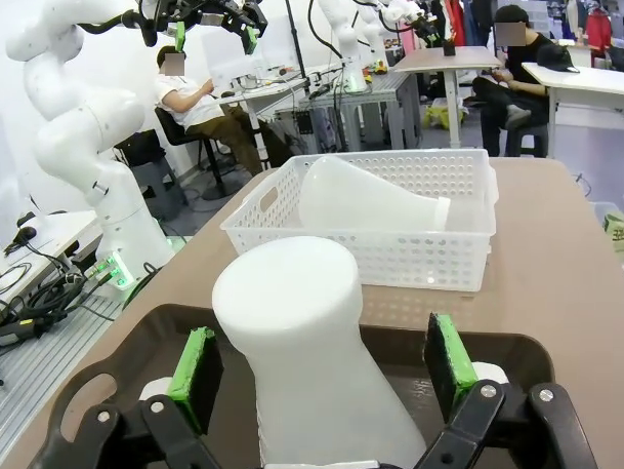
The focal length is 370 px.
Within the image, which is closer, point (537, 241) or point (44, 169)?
point (537, 241)

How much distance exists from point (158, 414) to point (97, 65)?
303.4 centimetres

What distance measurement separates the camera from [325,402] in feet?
0.370

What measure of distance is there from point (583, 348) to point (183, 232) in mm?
2718

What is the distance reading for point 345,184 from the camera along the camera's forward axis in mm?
420

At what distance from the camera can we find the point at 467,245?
305mm

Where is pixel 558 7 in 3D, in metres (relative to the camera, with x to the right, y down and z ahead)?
(3.484, -3.261, 3.705)

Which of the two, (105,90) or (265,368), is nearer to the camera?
(265,368)

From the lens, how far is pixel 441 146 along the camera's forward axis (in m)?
2.946

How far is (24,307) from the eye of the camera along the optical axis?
0.713 metres

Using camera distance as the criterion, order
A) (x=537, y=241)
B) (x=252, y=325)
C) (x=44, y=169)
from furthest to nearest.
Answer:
1. (x=44, y=169)
2. (x=537, y=241)
3. (x=252, y=325)

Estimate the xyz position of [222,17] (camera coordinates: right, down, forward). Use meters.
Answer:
(-0.122, -0.297, 0.439)

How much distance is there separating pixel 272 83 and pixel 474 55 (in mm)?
1328

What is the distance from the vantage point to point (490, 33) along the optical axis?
10.180 feet

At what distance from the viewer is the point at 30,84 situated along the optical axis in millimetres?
604

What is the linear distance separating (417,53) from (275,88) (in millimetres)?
1058

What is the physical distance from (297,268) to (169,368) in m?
0.275

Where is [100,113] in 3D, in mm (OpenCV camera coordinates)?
(-400, -232, 600)

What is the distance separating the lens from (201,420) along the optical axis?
0.336 ft

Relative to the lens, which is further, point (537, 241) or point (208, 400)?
point (537, 241)

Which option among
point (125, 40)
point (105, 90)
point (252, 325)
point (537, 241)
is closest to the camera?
point (252, 325)

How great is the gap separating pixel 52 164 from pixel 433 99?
4.018 m

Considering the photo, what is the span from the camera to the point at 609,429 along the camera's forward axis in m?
0.175
